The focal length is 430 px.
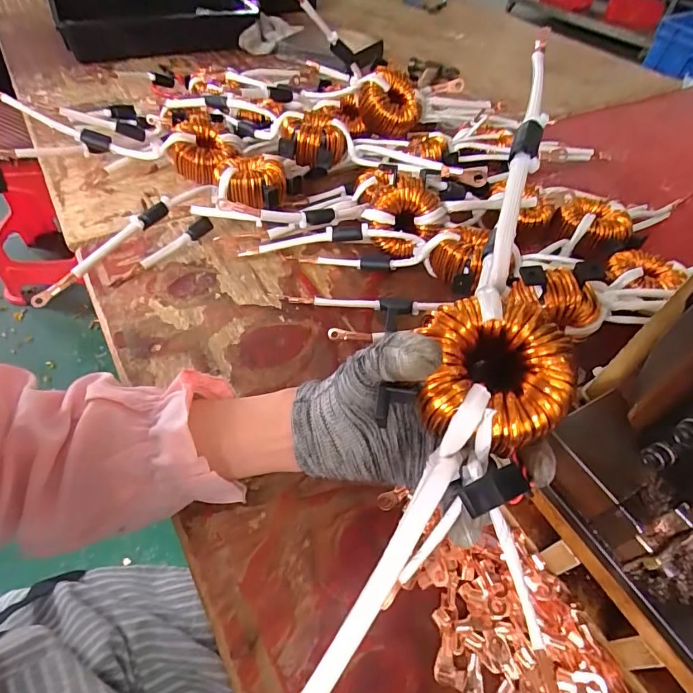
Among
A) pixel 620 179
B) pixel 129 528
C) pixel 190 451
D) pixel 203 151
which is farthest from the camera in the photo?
pixel 620 179

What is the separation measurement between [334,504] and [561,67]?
100.0cm

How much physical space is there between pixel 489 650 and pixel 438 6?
1.228 metres

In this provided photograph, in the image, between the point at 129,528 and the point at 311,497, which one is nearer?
the point at 129,528

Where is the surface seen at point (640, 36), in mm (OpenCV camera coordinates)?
(1444, -1521, 2094)

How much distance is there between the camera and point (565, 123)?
692 millimetres

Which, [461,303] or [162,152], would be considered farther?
[162,152]

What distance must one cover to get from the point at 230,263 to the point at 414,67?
580 mm

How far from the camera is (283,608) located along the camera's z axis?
25.8cm

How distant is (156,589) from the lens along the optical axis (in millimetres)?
366

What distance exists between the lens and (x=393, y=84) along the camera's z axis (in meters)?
0.505

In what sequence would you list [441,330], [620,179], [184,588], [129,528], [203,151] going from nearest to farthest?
[441,330] < [129,528] < [184,588] < [203,151] < [620,179]

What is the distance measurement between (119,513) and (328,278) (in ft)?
0.916

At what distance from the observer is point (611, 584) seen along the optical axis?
0.767 ft

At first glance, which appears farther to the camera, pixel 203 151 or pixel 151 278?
pixel 203 151

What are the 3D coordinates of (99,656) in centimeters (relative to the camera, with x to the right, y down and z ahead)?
(-17.3, 21.8, 30.0)

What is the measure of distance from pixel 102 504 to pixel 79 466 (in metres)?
0.027

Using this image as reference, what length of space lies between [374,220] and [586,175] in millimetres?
368

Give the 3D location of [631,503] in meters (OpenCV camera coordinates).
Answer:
(0.144, 0.079, 0.215)

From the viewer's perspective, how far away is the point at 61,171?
0.546 m

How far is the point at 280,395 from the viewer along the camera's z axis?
0.899 ft

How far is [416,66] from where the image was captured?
766 millimetres

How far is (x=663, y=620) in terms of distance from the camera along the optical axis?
0.210m
